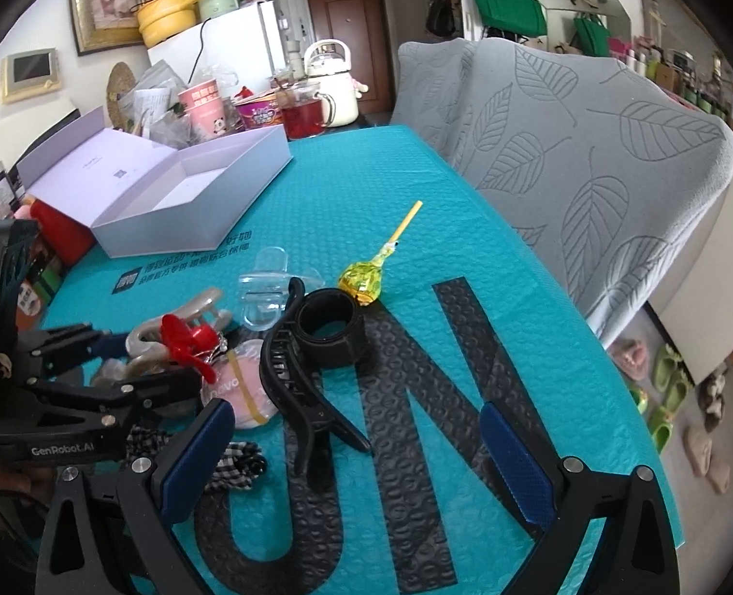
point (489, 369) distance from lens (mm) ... 148
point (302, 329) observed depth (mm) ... 161
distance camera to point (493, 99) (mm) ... 365
